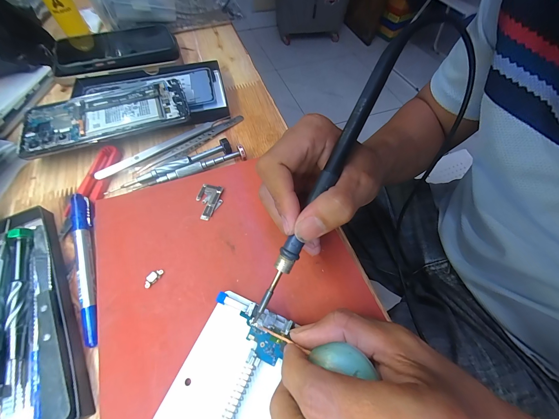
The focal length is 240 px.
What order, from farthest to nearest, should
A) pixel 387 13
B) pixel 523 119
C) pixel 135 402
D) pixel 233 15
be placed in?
1. pixel 387 13
2. pixel 233 15
3. pixel 523 119
4. pixel 135 402

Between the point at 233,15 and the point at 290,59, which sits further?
the point at 290,59

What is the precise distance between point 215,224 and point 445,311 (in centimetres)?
32.7

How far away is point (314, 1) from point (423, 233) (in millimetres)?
1399

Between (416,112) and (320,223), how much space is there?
259 mm

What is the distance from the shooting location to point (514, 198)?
9.32 inches

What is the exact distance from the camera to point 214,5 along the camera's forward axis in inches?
14.55

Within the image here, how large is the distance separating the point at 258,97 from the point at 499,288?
0.360 m

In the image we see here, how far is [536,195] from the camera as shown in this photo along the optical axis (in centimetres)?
21.9

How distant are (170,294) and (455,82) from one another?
1.185ft

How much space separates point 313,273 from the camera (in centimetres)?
19.4

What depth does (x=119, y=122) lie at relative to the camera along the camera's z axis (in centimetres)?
24.7

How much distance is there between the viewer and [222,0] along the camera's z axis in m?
0.372

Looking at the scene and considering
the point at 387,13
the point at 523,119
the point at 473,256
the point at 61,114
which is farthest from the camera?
the point at 387,13

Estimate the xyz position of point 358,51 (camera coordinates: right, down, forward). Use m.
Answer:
(0.472, -0.943, 1.430)

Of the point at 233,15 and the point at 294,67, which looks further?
the point at 294,67

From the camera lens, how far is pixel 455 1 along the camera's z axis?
4.030 feet

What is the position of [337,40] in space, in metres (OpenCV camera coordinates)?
(0.382, -1.121, 1.582)

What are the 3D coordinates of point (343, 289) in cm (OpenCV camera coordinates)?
(5.1, 6.3, 18.8)

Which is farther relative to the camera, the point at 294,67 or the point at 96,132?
the point at 294,67

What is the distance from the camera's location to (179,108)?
10.51 inches

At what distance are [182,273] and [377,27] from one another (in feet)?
5.931

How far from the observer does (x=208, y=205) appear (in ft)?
0.732
